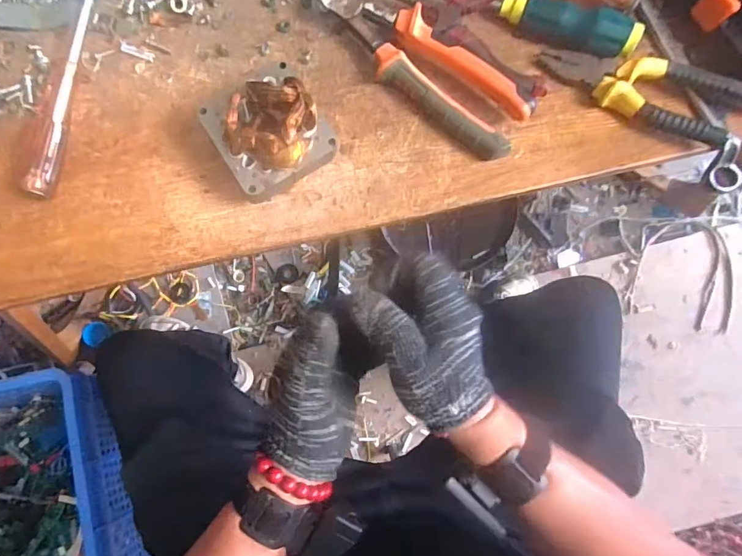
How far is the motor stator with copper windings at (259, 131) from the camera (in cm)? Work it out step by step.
Edges: (241, 84), (300, 180)
True size ≈ 8.6 cm
Apparent size = √((300 - 241)² + (180 - 84)²) = 113 px
Focal length ≈ 450 px
Depth = focal length × true size / apparent size = 450 × 8.6 / 113 = 34.2 cm
